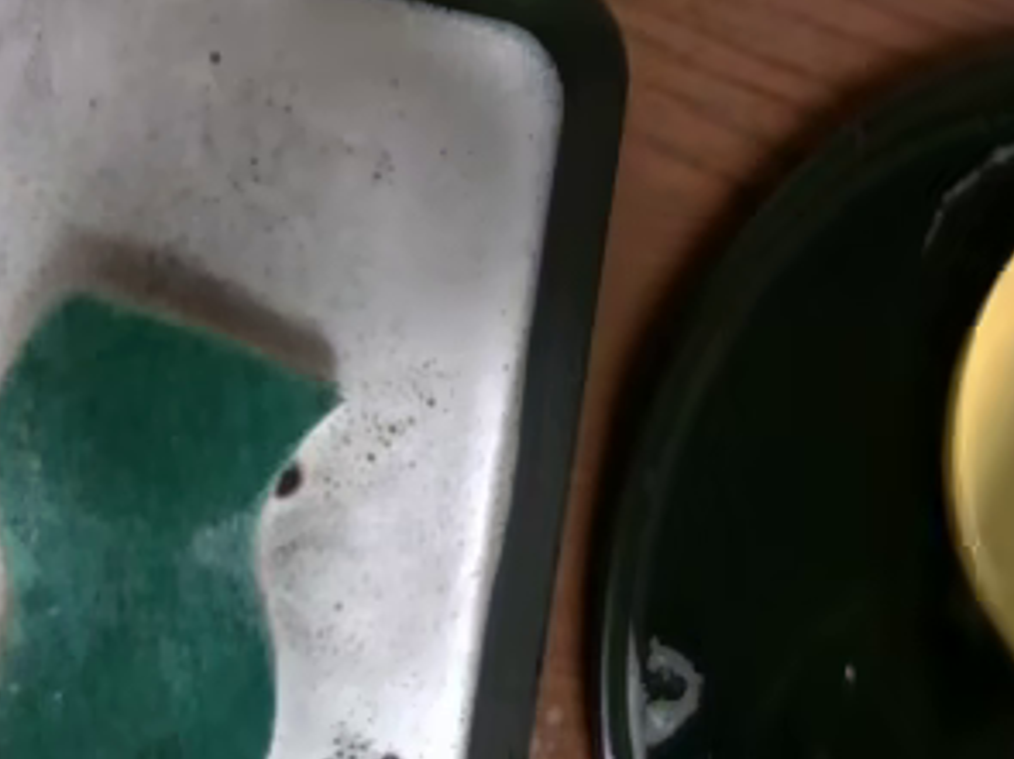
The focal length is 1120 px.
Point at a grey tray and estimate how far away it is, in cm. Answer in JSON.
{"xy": [462, 197], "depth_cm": 28.1}
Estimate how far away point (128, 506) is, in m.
0.247
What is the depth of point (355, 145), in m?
0.272
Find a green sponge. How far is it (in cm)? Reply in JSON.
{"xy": [135, 575], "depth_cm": 24.7}
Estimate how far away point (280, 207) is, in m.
0.267
